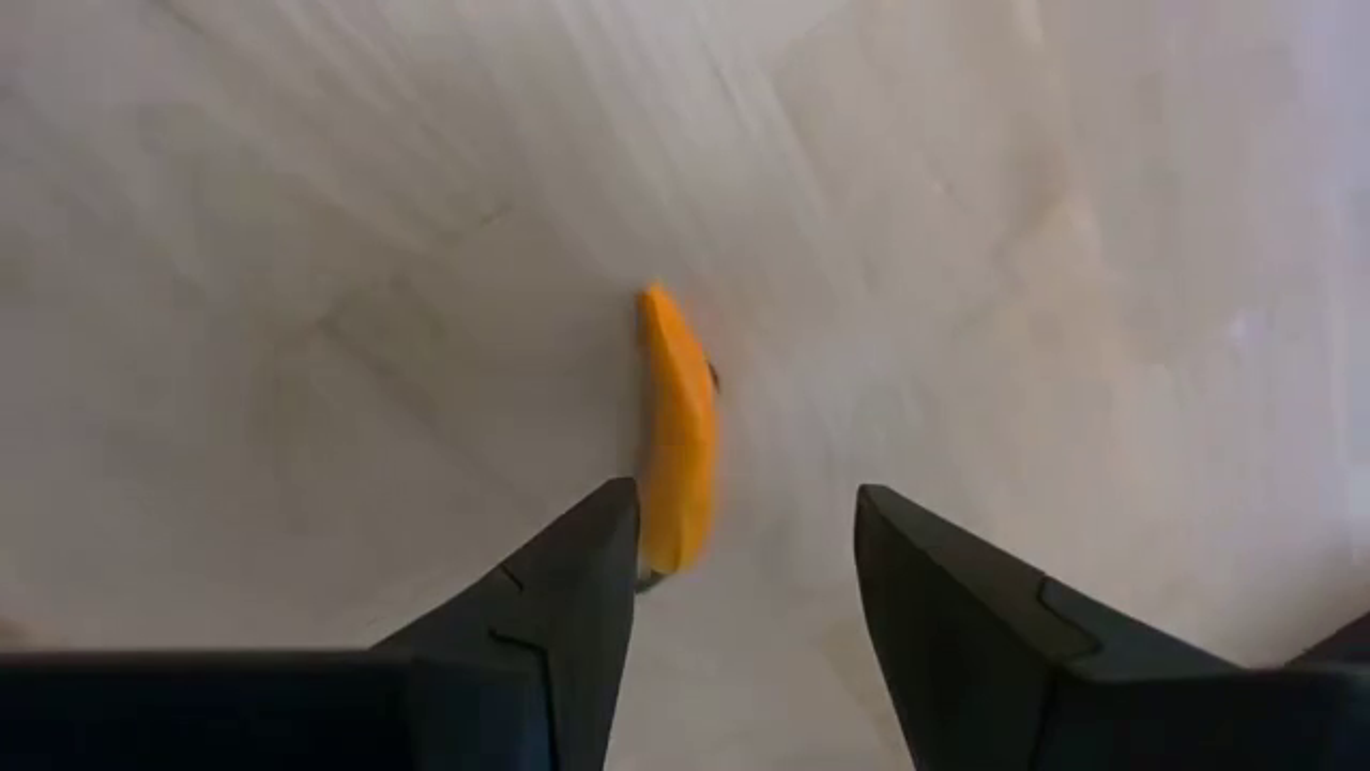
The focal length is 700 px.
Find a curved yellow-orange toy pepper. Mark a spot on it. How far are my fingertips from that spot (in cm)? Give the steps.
Where the fingertips would meet: pixel (757, 508), depth ≈ 10.9 cm
Curved yellow-orange toy pepper: pixel (677, 478), depth ≈ 13.1 cm
Forward = object depth - fingertip depth = 13.1 - 10.9 = 2.2 cm
Right of the fingertips ≈ -1.3 cm
Down from the fingertips ≈ -0.2 cm
Distance = √(forward² + right² + down²) = √(2.2² + (-1.3)² + (-0.2)²) = 2.6 cm
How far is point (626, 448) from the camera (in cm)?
13.1
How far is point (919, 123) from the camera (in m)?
0.121
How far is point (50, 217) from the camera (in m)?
0.098
